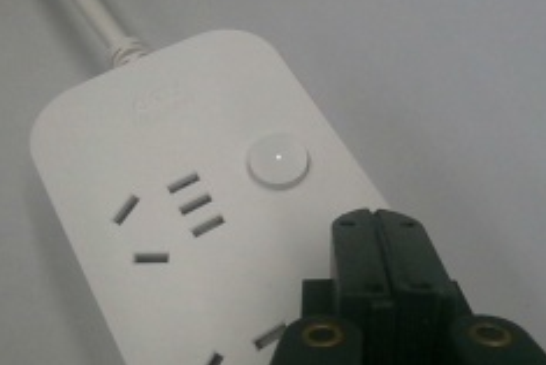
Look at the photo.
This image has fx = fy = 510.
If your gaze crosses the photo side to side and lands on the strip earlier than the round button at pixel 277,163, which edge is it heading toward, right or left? Right
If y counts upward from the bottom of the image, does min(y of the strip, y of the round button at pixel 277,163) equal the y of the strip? Yes
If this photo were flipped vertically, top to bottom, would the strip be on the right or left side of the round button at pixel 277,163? Left
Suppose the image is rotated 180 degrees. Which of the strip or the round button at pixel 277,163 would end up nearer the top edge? The strip
